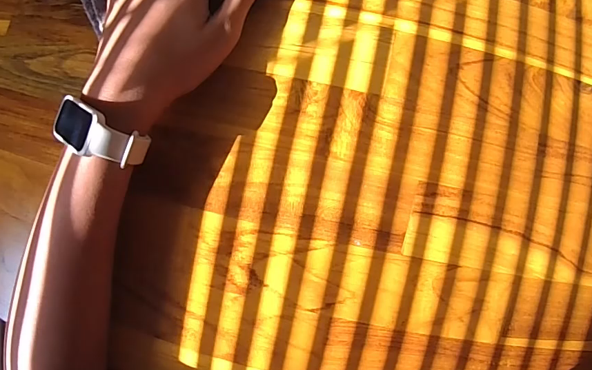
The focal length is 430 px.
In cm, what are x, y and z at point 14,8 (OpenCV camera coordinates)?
(-26.9, -15.9, 31.0)

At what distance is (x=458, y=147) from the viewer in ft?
0.88

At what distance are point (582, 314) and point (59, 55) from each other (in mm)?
453

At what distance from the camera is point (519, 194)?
260 millimetres

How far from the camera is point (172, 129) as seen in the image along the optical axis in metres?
0.29

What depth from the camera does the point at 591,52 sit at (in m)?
0.26

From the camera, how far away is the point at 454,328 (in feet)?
0.86

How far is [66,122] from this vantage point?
231mm

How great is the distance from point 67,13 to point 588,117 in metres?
0.42

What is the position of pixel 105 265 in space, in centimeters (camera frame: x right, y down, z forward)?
(-12.5, 5.4, 25.7)

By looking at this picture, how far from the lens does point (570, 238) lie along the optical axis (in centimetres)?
25.4

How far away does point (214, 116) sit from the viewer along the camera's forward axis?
0.937 ft

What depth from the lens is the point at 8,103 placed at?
30.6 cm

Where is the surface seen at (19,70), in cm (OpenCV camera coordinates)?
(-24.3, -9.5, 30.5)
